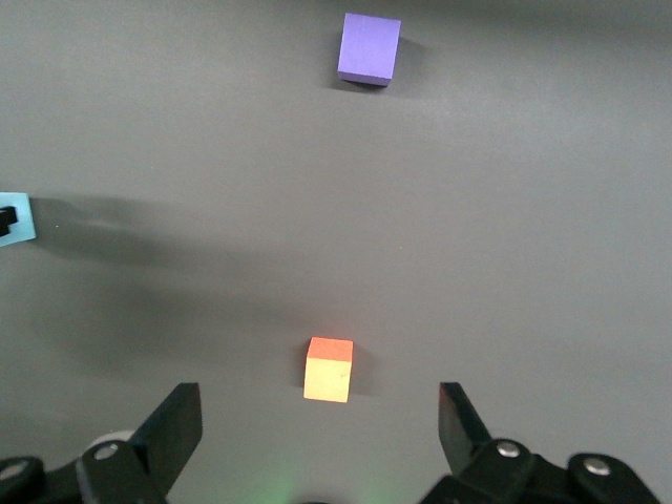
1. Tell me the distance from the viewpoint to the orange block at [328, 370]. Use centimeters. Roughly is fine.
55cm
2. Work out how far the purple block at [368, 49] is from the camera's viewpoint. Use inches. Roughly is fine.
18in
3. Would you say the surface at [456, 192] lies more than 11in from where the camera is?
Yes
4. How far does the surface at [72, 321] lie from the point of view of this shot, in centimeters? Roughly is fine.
61cm
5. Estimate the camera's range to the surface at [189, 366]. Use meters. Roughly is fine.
0.62m
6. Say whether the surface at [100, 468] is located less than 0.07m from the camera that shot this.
No
